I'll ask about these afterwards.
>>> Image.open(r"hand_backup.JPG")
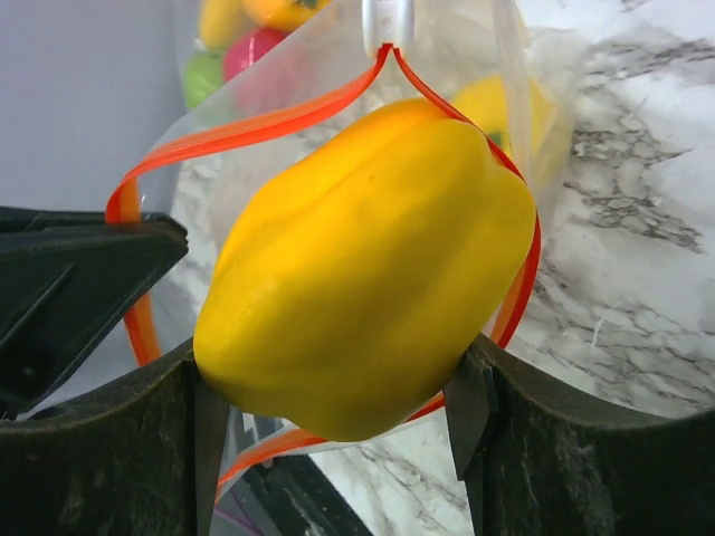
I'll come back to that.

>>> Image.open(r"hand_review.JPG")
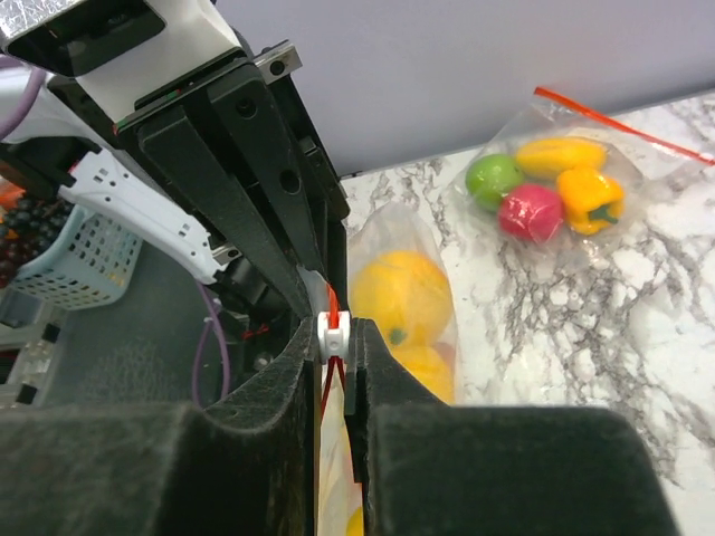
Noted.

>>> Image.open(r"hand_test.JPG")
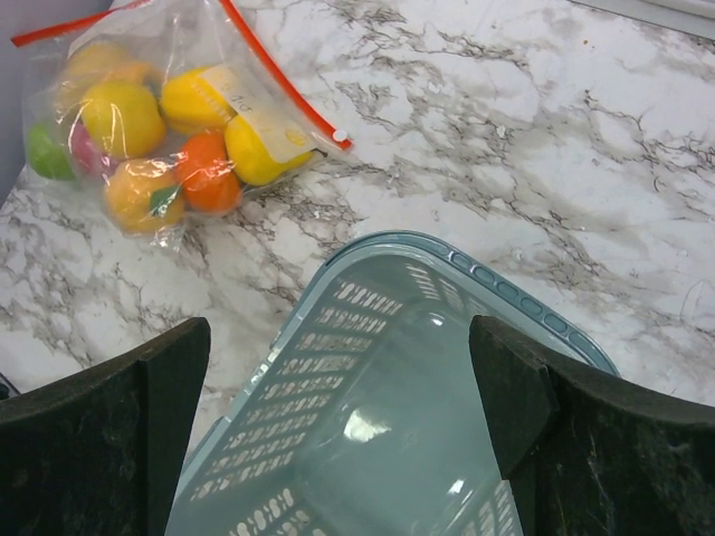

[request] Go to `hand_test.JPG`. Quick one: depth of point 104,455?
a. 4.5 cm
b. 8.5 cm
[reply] b
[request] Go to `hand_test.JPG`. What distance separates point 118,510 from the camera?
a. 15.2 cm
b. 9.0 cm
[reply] b
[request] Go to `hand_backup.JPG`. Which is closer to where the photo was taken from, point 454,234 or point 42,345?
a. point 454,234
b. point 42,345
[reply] a
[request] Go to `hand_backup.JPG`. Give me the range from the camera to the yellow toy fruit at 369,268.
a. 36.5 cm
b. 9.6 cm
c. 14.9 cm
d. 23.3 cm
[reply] b
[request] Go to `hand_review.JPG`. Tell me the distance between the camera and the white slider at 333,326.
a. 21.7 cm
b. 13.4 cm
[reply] b
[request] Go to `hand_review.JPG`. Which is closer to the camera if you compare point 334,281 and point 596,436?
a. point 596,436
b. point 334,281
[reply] a
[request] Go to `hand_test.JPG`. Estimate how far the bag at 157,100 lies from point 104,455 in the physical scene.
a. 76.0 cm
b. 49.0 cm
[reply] b
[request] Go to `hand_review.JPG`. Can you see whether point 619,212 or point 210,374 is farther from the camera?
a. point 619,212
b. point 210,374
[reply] b
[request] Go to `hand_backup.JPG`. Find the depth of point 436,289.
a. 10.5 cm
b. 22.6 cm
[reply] a
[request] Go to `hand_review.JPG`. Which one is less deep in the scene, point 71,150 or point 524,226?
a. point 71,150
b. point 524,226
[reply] a
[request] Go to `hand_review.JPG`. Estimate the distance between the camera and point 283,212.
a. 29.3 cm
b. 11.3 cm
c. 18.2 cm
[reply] c
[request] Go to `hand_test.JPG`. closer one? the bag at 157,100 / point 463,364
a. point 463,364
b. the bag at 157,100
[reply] a
